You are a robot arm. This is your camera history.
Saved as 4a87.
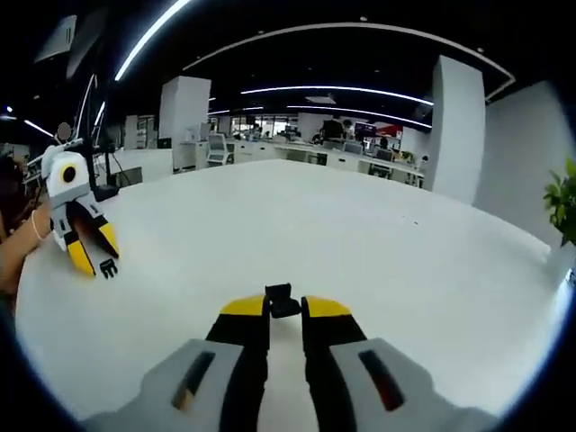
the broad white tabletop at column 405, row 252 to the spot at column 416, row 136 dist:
5.47 meters
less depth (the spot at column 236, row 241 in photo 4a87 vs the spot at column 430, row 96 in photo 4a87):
the spot at column 236, row 241 in photo 4a87
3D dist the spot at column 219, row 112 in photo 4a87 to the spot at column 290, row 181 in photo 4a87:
5.71 meters
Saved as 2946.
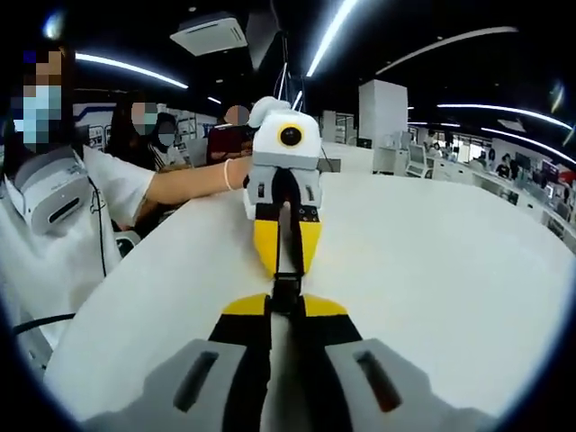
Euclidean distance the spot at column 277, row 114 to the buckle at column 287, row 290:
0.17 meters
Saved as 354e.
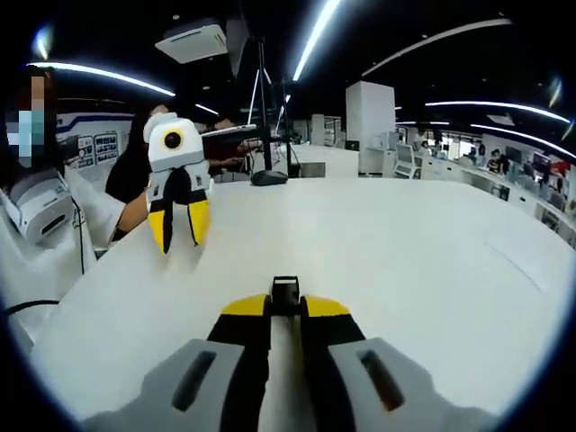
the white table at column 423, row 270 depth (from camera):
0.15 meters
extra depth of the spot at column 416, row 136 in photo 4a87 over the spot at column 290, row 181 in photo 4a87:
3.42 meters
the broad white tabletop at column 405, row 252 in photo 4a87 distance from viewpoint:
0.23 meters
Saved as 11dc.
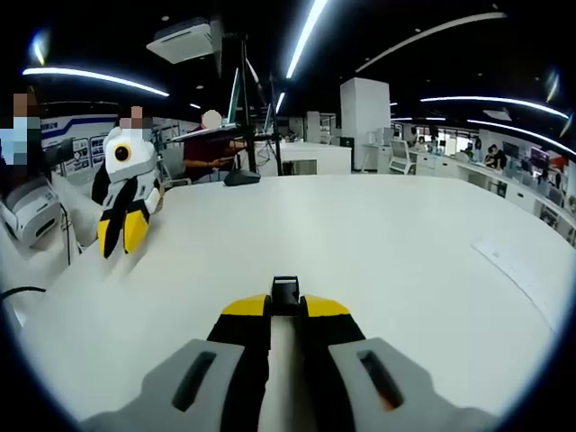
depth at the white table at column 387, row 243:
0.19 meters
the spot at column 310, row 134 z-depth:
5.35 meters
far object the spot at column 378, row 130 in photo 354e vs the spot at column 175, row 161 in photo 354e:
the spot at column 378, row 130 in photo 354e
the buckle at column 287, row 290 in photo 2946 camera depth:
0.12 meters
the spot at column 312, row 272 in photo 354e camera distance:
0.17 meters
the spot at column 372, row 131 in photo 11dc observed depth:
3.89 meters
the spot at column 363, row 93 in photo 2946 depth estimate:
4.08 meters
